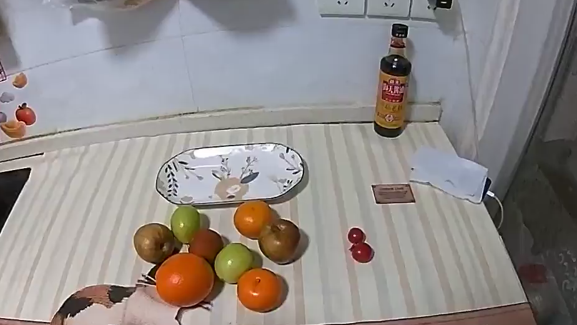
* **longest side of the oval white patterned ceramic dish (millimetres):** 281
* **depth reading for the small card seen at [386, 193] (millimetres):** 695
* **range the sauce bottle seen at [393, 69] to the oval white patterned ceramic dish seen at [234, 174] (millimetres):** 367
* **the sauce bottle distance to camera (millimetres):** 692
